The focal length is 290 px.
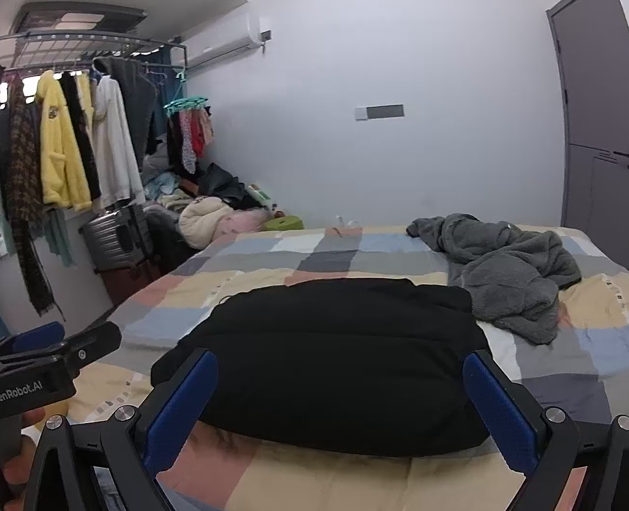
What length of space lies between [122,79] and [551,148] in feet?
8.96

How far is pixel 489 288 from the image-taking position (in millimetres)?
558

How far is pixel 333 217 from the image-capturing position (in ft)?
7.13

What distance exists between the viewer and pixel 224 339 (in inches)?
17.70

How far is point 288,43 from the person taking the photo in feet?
5.69

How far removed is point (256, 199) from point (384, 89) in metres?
1.23

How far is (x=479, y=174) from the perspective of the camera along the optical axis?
1.72m

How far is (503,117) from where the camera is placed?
149.8 centimetres

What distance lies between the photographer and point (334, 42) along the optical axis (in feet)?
5.41

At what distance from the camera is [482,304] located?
21.68 inches

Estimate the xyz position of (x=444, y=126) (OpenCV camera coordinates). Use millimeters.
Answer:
(836, -862, 1672)

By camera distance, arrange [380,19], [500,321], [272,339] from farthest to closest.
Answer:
[380,19] > [500,321] > [272,339]

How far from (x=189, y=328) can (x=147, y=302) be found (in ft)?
0.98

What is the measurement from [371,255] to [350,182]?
3.858 feet

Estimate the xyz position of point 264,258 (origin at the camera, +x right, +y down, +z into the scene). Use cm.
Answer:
(-18.9, 1.0, 109.2)

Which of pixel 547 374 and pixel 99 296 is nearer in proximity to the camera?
pixel 547 374

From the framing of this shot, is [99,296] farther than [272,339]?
Yes

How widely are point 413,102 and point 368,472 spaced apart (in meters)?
1.97

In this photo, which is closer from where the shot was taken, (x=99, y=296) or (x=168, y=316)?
(x=168, y=316)

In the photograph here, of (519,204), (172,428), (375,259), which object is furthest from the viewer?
(519,204)

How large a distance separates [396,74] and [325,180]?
923 millimetres

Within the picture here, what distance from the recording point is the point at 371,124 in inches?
71.81

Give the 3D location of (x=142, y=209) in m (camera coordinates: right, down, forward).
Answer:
(-1.186, -0.321, 1.764)
